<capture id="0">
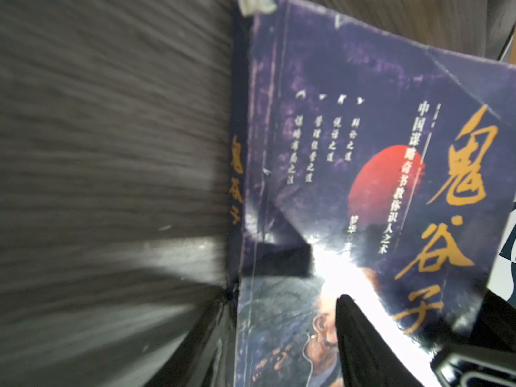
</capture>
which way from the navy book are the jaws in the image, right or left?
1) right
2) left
2
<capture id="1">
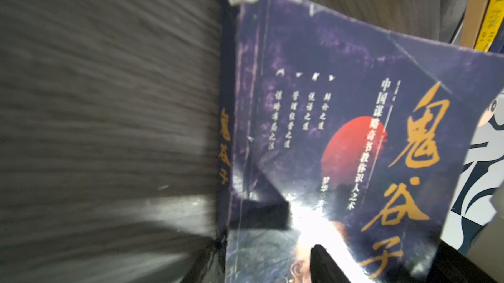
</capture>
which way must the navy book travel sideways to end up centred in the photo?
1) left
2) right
1
